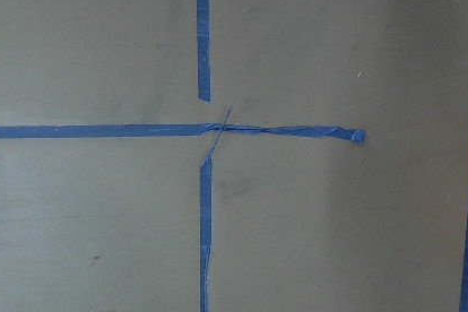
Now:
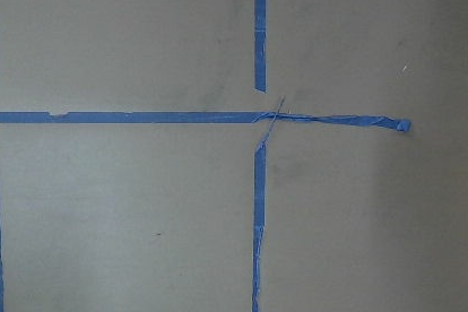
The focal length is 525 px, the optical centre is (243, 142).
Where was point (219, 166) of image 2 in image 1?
[161, 183]
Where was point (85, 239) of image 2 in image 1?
[14, 265]
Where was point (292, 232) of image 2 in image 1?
[241, 250]
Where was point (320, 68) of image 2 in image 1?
[269, 75]
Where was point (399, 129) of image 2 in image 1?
[353, 139]
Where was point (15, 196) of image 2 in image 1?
out of view
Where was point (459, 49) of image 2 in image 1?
[416, 54]
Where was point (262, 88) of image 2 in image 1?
[207, 98]
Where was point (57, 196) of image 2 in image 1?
out of view
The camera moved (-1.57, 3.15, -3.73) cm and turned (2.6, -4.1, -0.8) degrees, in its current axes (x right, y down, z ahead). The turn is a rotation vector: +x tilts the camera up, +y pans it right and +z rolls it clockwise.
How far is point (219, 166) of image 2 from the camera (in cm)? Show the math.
Match in image 1: (161, 183)
Lens distortion: small
Without the rotation = (161, 183) rotated by (-2.6, 4.1, 0.8) degrees = (198, 206)
Shift in y = 206 − 166 = 40 px
Pixels from centre = 206 − 142 = 64 px
Depth = (focal length × move down − pixels from centre × move ahead) / shift = (525 × 3.15 − 64 × (-3.73)) / 40 = (1653.75 − (-238.72)) / 40 = 1892.47 / 40 = 47.3 cm
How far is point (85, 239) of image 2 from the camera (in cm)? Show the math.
Match in image 1: (14, 265)
Lens distortion: small
Without the rotation = (14, 265) rotated by (-2.6, 4.1, 0.8) degrees = (53, 284)
Shift in y = 284 − 239 = 45 px
Pixels from centre = 284 − 142 = 142 px
Depth = (focal length × move down − pixels from centre × move ahead) / shift = (525 × 3.15 − 142 × (-3.73)) / 45 = (1653.75 − (-529.66)) / 45 = 2183.41 / 45 = 48.5 cm
